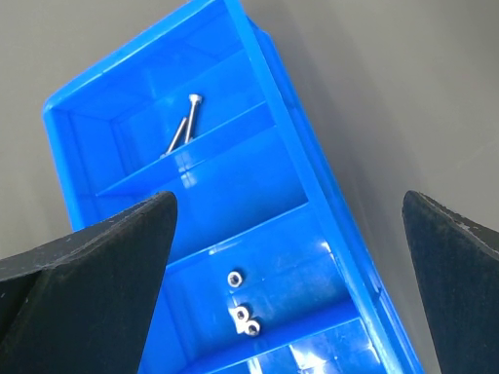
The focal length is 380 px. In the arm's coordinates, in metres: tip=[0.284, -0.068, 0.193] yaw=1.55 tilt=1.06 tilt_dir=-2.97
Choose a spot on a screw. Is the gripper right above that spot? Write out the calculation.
Screw: at (195, 99)
Going straight down, the gripper lands at: (361, 204)
Error right in the image ≈ -0.152 m
Error up in the image ≈ 0.097 m
Image right, in the arm's axes = (cos(yaw), sin(yaw)) = (cos(1.55), sin(1.55)) = (0.021, 1.000)
Image up, in the arm's axes = (-sin(yaw), cos(yaw)) = (-1.000, 0.021)
Move = error right * image right + error up * image up = -0.152 * (0.021, 1.000) + 0.097 * (-1.000, 0.021) = (-0.100, -0.150) m
Target = tip + move = (0.284, -0.068) + (-0.100, -0.150) = (0.184, -0.218) m
Length of the move = sqrt((-0.100)^2 + (-0.150)^2) = 0.180 m
Lined up (within 0.02 m)? 0.180 >= 0.02, so no
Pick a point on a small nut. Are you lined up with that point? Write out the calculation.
Small nut: at (234, 278)
Going straight down, the gripper lands at: (361, 204)
Error right in the image ≈ -0.113 m
Error up in the image ≈ -0.065 m
Image right, in the arm's axes = (cos(yaw), sin(yaw)) = (cos(1.55), sin(1.55)) = (0.021, 1.000)
Image up, in the arm's axes = (-sin(yaw), cos(yaw)) = (-1.000, 0.021)
Move = error right * image right + error up * image up = -0.113 * (0.021, 1.000) + (-0.065) * (-1.000, 0.021) = (0.063, -0.114) m
Target = tip + move = (0.284, -0.068) + (0.063, -0.114) = (0.347, -0.182) m
Length of the move = sqrt(0.063^2 + (-0.114)^2) = 0.130 m
Lined up (within 0.02 m)? 0.130 >= 0.02, so no
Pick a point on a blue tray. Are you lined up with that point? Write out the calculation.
Blue tray: at (204, 46)
Going straight down, the gripper lands at: (361, 204)
Error right in the image ≈ -0.125 m
Error up in the image ≈ 0.134 m
Image right, in the arm's axes = (cos(yaw), sin(yaw)) = (cos(1.55), sin(1.55)) = (0.021, 1.000)
Image up, in the arm's axes = (-sin(yaw), cos(yaw)) = (-1.000, 0.021)
Move = error right * image right + error up * image up = -0.125 * (0.021, 1.000) + 0.134 * (-1.000, 0.021) = (-0.137, -0.122) m
Target = tip + move = (0.284, -0.068) + (-0.137, -0.122) = (0.147, -0.190) m
Length of the move = sqrt((-0.137)^2 + (-0.122)^2) = 0.183 m
Lined up (within 0.02 m)? 0.183 >= 0.02, so no
